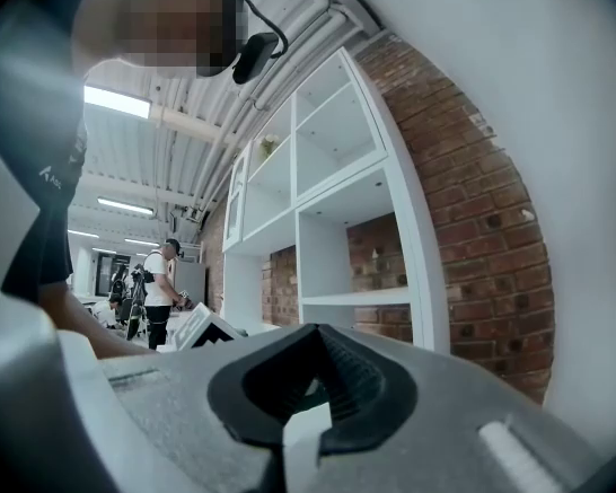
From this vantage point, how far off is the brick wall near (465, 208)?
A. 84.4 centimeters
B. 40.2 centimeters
B
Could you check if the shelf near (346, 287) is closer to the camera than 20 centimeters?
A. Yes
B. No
B
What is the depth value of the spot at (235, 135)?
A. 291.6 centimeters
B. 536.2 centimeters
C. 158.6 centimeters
C
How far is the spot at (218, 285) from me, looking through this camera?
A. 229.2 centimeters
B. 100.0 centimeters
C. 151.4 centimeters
A
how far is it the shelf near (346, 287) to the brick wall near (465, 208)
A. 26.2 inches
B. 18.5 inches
B
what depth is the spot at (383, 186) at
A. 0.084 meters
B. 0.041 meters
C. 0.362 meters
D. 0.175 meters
C
